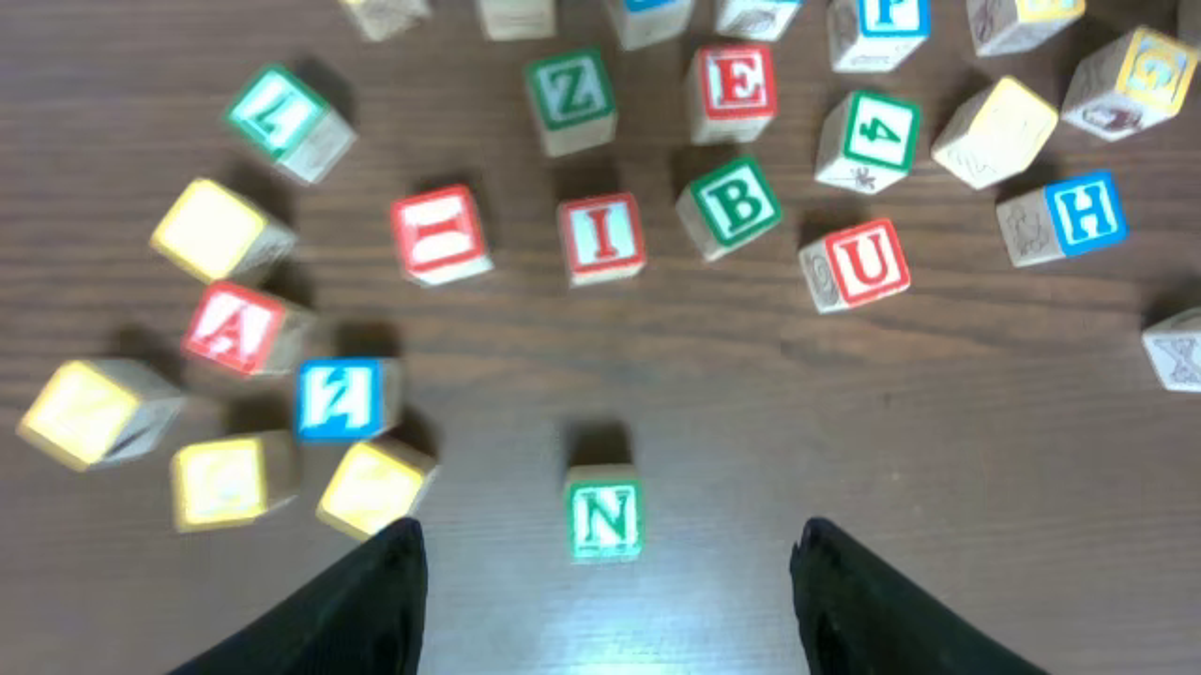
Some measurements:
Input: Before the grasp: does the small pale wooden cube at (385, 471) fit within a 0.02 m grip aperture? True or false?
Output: false
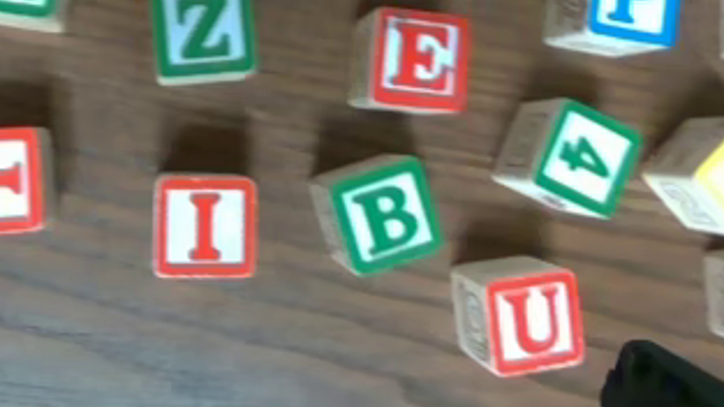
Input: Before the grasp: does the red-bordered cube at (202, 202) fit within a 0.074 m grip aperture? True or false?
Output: true
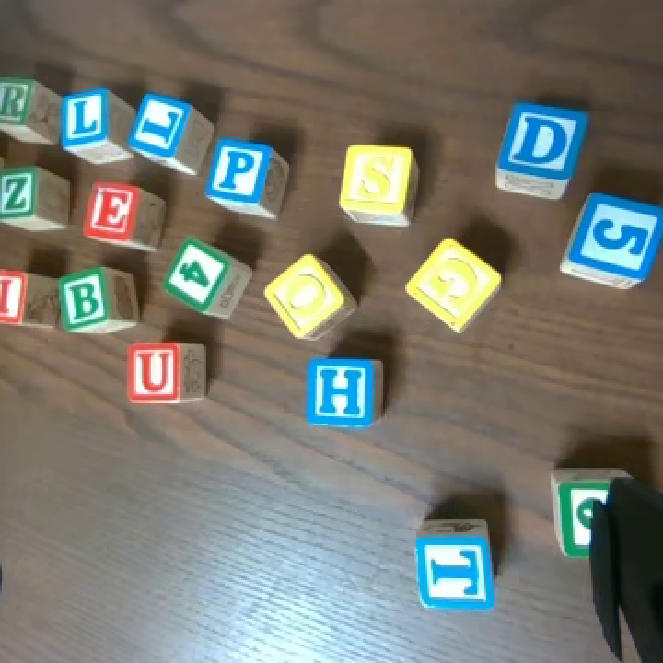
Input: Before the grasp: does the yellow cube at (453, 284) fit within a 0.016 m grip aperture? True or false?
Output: false
